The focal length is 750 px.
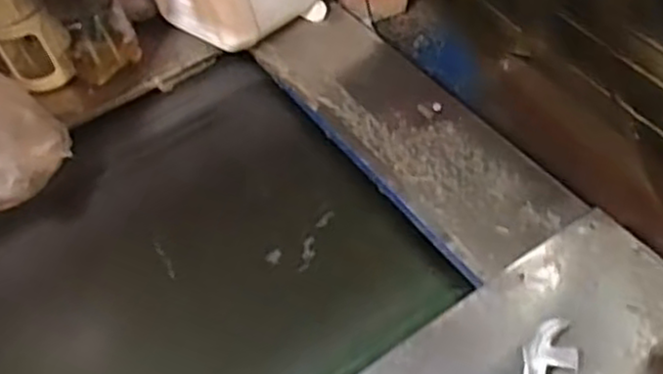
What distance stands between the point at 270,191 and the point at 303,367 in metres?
0.20

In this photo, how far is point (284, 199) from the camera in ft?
2.58

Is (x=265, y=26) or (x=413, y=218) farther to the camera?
(x=265, y=26)

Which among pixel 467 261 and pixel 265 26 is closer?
pixel 467 261

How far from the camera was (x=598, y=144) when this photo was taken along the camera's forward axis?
32.03 inches

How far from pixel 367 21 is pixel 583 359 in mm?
585

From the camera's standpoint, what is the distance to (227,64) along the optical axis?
94.9 centimetres

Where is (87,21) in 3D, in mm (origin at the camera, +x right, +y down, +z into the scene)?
(-283, -197, 912)

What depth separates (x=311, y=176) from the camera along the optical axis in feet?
2.62

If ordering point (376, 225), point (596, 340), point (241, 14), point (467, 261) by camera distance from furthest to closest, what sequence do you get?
1. point (241, 14)
2. point (376, 225)
3. point (467, 261)
4. point (596, 340)

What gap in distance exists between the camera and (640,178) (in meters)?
0.77

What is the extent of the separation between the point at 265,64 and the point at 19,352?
40.8 centimetres

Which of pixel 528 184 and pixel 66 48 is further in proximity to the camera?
pixel 66 48

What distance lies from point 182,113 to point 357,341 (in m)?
0.39

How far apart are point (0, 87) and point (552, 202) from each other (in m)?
0.54

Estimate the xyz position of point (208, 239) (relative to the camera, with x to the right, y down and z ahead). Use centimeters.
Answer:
(-11.9, 5.0, 77.5)

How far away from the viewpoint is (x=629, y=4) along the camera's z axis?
0.97m

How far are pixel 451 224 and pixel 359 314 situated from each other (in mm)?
118

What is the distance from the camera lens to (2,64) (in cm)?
100.6

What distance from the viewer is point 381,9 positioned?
1020mm

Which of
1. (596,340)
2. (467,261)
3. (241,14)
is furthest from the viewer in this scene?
(241,14)

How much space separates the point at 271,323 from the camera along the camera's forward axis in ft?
2.30

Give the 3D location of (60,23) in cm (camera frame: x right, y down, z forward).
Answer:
(-31.6, -19.5, 91.8)
